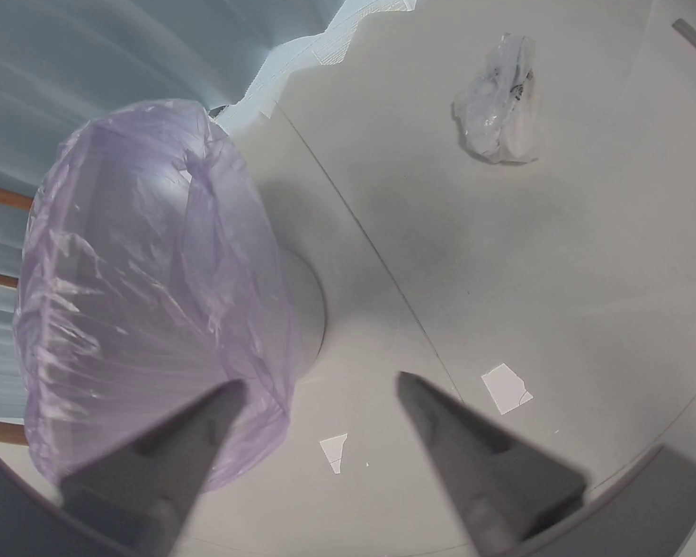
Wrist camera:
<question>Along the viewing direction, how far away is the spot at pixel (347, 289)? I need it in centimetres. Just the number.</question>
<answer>26.6</answer>
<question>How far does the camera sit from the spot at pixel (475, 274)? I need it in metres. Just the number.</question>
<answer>0.216</answer>
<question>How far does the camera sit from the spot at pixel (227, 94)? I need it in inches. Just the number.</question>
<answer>13.8</answer>
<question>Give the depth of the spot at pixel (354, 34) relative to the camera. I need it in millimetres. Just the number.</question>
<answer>335</answer>
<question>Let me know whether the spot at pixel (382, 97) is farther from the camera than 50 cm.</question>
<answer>no</answer>
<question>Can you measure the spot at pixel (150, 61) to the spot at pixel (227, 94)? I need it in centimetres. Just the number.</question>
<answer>17.2</answer>
